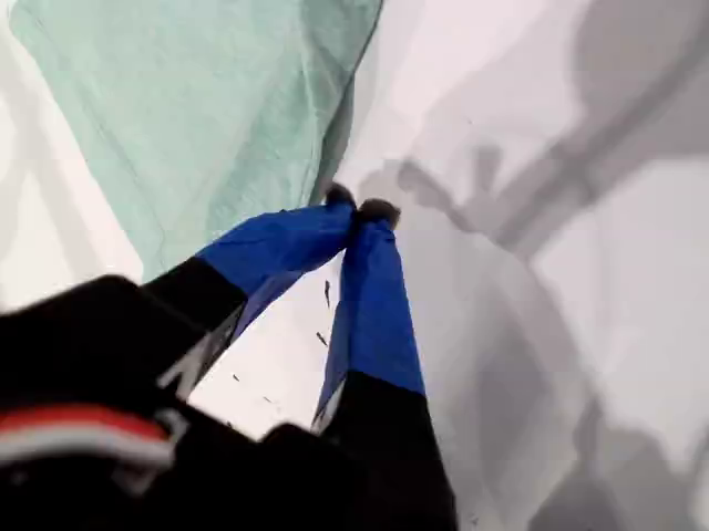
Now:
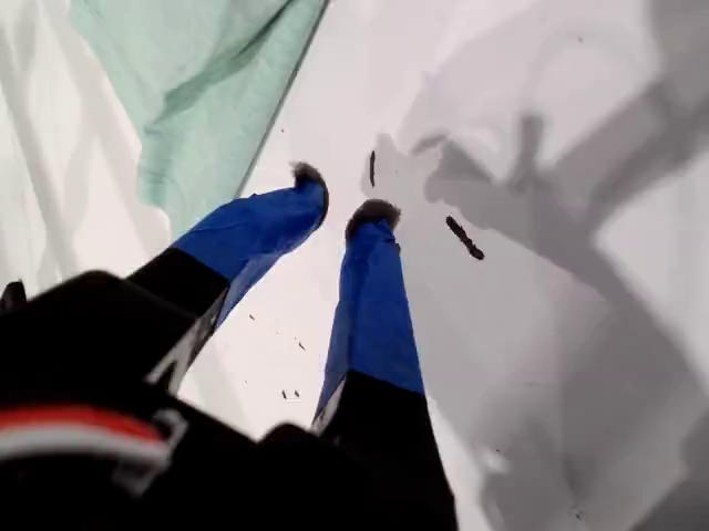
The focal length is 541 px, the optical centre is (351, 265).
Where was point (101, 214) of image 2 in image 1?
[31, 242]
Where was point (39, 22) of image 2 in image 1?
out of view
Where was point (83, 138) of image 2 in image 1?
[16, 167]
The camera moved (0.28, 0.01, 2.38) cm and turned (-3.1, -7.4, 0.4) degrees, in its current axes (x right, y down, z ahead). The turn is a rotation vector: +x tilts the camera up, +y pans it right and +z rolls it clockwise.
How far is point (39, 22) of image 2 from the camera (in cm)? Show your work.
Match in image 1: out of view, so can't triangulate
Estimated depth ≈ 37.6 cm
